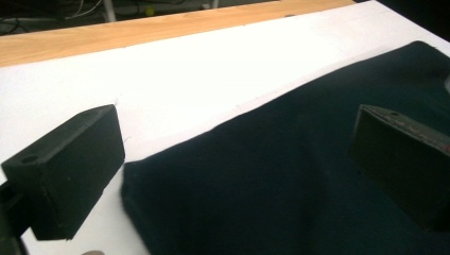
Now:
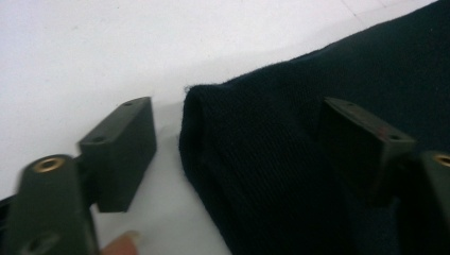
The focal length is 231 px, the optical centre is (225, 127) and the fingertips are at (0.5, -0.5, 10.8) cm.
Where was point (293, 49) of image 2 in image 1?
[193, 130]
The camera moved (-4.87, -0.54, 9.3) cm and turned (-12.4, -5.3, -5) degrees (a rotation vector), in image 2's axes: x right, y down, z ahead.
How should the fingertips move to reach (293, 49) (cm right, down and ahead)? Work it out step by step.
Same point in image 1: (193, 130)
Lens distortion: small
Corrected for the turn = (193, 130) rotated by (12.4, 5.3, 5) degrees = (216, 78)
Parallax in x = 216 - 293 = -77 px
Pixels from centre = 216 - 225 = -9 px
Depth = (focal length * move right - pixels from centre * move ahead) / parallax = (231 * (-4.87) - (-9) * 9.3) / (-77) = (-1124.97 - (-83.7)) / (-77) = -1041.27 / (-77) = 13.5 cm
Right of the camera = (x - centre x) * depth / focal length = (293 - 225) * 13.5 / 231 = 4.0 cm
Down from the camera = (y - centre y) * depth / focal length = (49 - 127) * 13.5 / 231 = -4.6 cm
From the fingertips = (right, down, depth) - fingertips = (4.0, -4.6, 13.5) - (0.5, -0.5, 10.8) = (3.5, -4.1, 2.7) cm
If I closed now, would that point be between the fingertips? no
